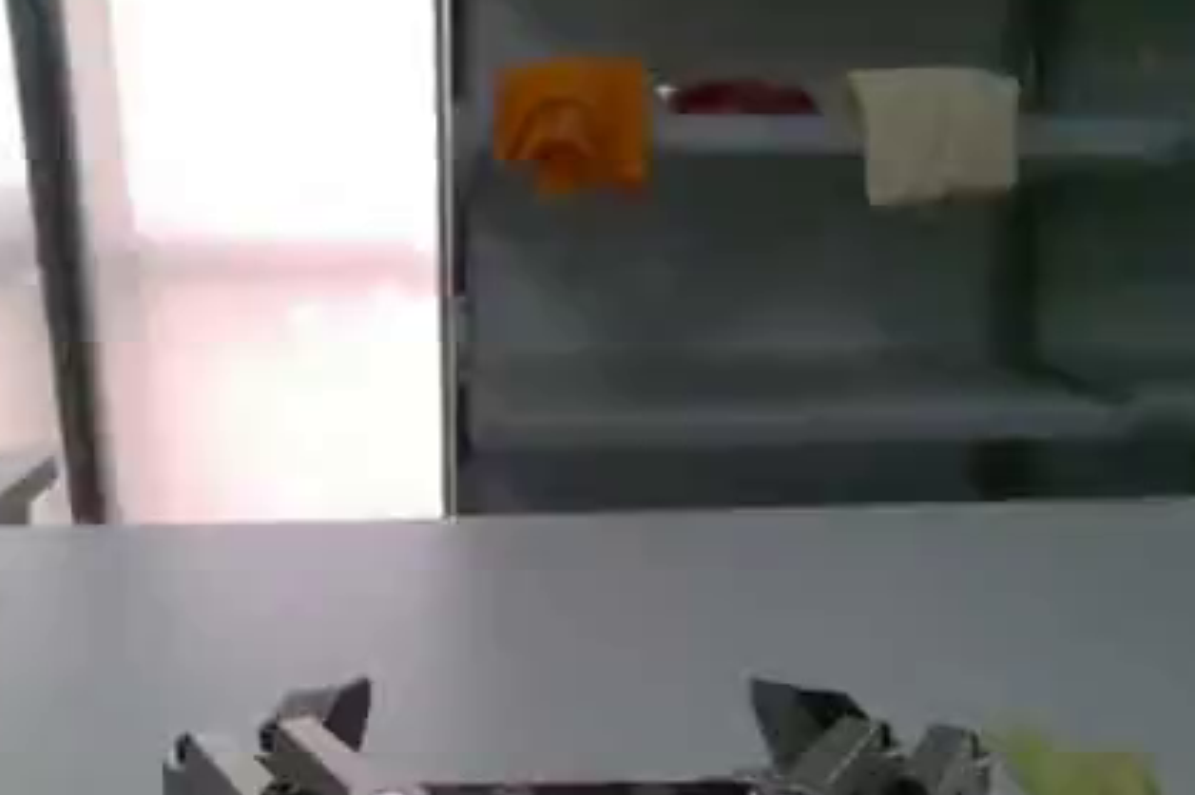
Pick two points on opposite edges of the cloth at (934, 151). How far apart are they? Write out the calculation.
True size ≈ 15.5 cm
Edges: (934, 69), (934, 200)
Size in pixels = 200 - 69 = 131 px
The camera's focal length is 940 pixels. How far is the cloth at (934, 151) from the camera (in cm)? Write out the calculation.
Distance from the camera = focal length * true size / size in pixels = 940 * 15.5 / 131 = 111.2 cm
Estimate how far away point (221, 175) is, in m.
1.652
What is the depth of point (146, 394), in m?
1.755
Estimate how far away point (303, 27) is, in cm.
158.3
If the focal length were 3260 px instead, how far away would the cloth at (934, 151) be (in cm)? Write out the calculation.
Distance from the camera = focal length * true size / size in pixels = 3260 * 15.5 / 131 = 385.7 cm
